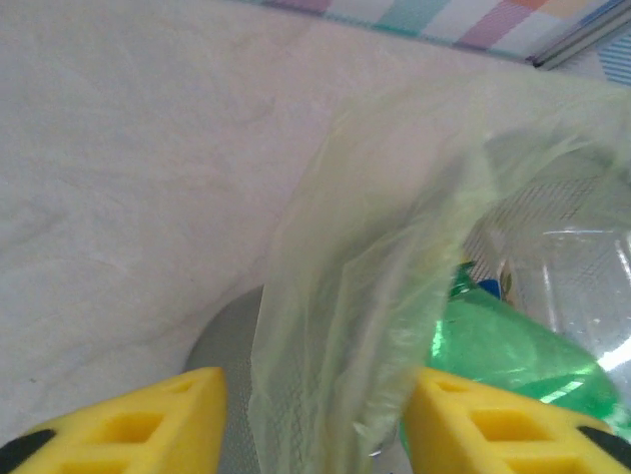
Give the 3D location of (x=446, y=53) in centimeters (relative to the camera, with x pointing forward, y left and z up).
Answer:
(62.2, -20.7, 29.0)

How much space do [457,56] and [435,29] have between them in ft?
0.189

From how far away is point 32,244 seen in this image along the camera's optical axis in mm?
297

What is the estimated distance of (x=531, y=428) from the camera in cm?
6.7

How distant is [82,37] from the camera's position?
35.3 centimetres

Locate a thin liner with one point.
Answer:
[377,228]

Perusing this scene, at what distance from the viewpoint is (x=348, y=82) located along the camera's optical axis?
50.1 centimetres

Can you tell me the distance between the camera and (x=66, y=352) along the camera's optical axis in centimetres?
29.1

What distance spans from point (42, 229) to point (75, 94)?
124mm

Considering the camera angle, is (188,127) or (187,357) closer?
(187,357)

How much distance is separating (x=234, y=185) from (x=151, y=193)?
7.9 cm

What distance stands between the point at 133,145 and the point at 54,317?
0.159 metres

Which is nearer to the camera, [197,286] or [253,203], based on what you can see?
[197,286]

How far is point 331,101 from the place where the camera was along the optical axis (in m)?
0.480

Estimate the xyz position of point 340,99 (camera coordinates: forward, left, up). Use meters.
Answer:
(0.488, -0.030, 0.170)

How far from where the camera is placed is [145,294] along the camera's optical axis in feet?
1.075

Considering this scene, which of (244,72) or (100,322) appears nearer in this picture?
(100,322)

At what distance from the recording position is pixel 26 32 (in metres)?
0.331
